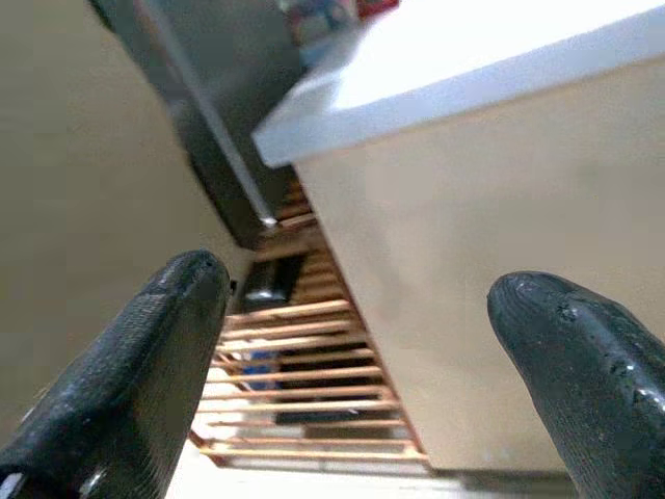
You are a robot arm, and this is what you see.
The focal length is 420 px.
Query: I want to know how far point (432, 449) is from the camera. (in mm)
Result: 722 mm
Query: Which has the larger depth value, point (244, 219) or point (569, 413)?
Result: Point (244, 219)
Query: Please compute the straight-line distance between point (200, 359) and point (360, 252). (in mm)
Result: 390 mm
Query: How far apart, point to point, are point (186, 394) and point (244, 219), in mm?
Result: 467 mm
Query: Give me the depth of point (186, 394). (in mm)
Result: 75 mm
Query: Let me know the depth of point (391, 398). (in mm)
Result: 718 mm
